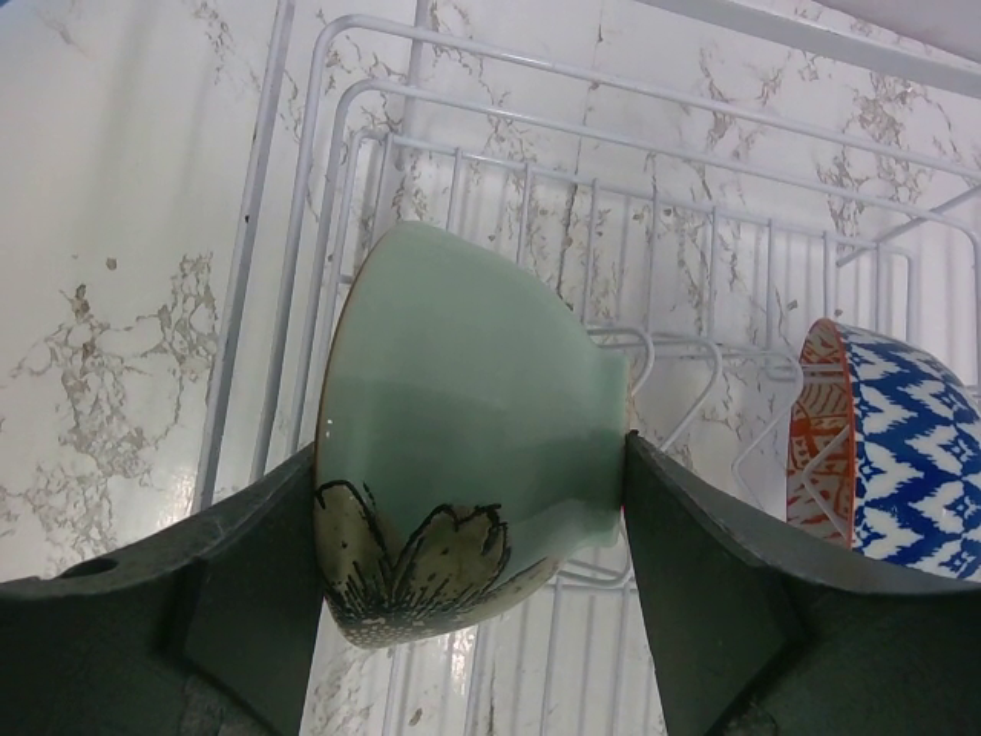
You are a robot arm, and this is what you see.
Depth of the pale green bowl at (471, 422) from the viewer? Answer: The pale green bowl at (471, 422) appears at a camera distance of 12.4 centimetres.
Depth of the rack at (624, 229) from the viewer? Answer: The rack at (624, 229) appears at a camera distance of 28.5 centimetres.
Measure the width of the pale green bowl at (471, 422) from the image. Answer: The estimated width of the pale green bowl at (471, 422) is 6.9 centimetres.
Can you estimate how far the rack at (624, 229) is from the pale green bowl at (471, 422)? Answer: Taking depth into account, the pale green bowl at (471, 422) and the rack at (624, 229) are 19.2 centimetres apart.
